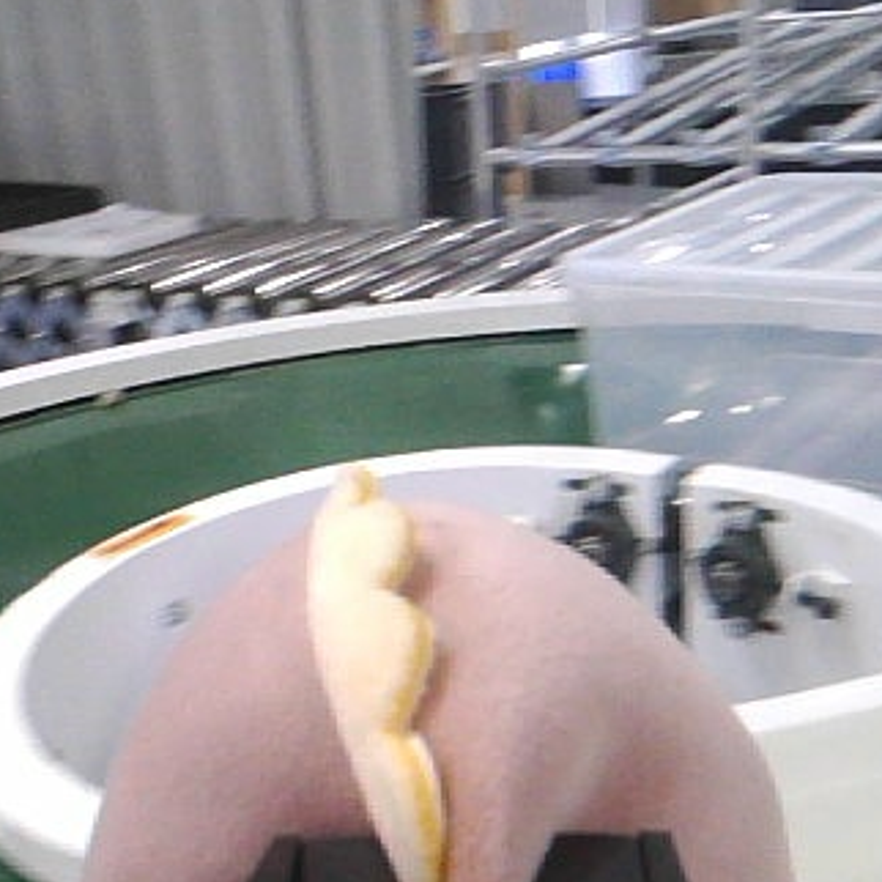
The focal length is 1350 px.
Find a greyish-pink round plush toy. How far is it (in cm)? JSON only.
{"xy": [560, 716], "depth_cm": 12.2}
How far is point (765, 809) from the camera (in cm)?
15.3
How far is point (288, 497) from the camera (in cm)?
108.5
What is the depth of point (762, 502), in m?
0.98
